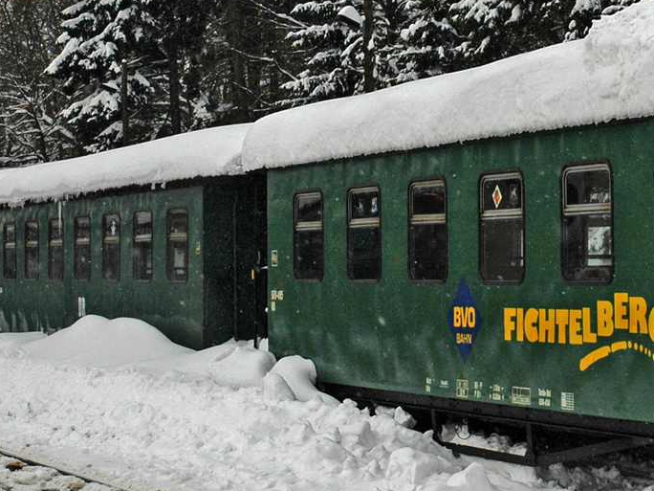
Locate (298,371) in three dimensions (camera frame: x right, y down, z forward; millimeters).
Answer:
(-266, 1228, 13299)

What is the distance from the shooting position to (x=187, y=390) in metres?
13.6

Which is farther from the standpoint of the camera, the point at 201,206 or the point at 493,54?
the point at 493,54

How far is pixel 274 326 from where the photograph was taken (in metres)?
14.3

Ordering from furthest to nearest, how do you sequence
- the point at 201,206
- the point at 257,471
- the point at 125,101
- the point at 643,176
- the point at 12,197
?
the point at 125,101 > the point at 12,197 > the point at 201,206 > the point at 257,471 > the point at 643,176

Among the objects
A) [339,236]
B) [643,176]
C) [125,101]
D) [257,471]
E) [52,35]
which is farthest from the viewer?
[52,35]

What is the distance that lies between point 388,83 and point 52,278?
10219 millimetres

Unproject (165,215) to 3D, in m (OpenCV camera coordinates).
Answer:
(-1.99, -0.37, 17.07)

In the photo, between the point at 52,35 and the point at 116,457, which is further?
the point at 52,35

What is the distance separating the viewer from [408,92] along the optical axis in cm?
1195

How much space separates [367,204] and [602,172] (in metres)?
3.49

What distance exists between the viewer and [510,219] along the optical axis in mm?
10381

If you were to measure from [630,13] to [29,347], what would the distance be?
12.0 m

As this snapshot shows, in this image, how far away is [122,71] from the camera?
35.1 metres

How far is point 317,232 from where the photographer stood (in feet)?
43.9

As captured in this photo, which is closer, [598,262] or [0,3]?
[598,262]

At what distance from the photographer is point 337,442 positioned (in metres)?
10.9

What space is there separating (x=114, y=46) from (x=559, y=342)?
26676 mm

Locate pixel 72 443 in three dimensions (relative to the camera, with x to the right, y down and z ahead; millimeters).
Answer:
(-2353, 1837, 12907)

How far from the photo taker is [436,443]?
1151cm

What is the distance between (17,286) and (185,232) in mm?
6649

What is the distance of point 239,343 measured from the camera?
1584cm

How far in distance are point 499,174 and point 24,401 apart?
725 centimetres
